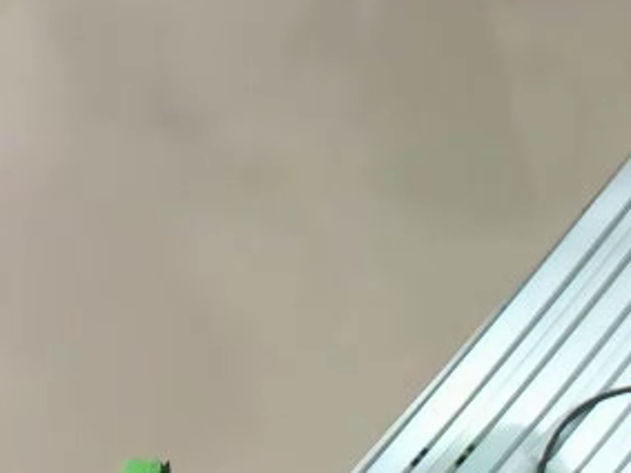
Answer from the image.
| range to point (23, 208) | 57.6 cm |
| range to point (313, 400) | 55.5 cm |
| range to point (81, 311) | 56.9 cm |
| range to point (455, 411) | 68.7 cm |
